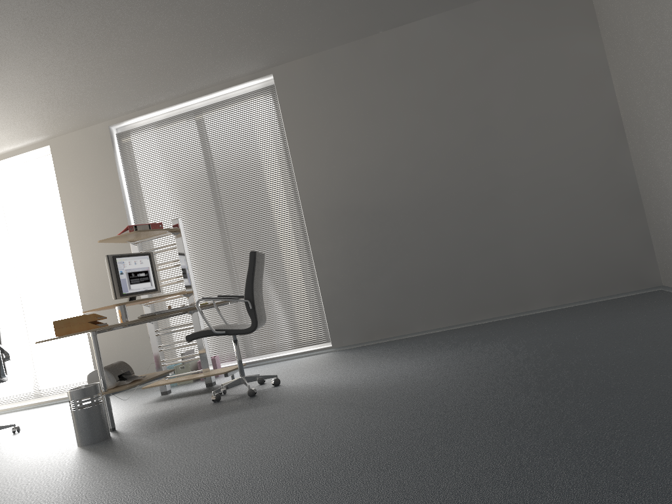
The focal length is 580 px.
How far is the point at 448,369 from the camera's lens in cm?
365

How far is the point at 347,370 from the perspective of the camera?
14.8ft

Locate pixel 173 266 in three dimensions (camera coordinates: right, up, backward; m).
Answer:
(-1.51, -0.13, -5.41)

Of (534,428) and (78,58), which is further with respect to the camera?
(78,58)

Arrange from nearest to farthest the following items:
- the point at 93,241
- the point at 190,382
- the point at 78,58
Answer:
the point at 78,58
the point at 190,382
the point at 93,241

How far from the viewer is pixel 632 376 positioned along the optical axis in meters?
2.59

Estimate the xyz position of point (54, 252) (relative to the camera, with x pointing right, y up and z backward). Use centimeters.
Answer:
(-328, 0, -678)

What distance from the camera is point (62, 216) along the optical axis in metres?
6.75

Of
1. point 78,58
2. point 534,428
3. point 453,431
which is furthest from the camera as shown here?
point 78,58

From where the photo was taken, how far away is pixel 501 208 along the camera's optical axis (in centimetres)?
548

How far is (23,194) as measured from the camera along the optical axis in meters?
6.91

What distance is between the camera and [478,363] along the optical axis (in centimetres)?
363

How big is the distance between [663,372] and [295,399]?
2.15 meters

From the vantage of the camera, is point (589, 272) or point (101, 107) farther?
point (101, 107)

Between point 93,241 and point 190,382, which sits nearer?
point 190,382

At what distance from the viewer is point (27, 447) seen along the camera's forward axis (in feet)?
13.8

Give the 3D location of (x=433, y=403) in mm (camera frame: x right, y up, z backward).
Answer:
(484, -752, -2892)

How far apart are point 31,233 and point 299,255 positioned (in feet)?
11.2

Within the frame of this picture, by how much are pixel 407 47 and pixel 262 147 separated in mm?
1783

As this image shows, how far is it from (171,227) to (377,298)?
2.43 metres

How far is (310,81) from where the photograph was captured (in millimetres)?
5935

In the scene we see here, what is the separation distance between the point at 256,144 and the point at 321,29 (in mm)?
1396

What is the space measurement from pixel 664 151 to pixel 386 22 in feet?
8.93
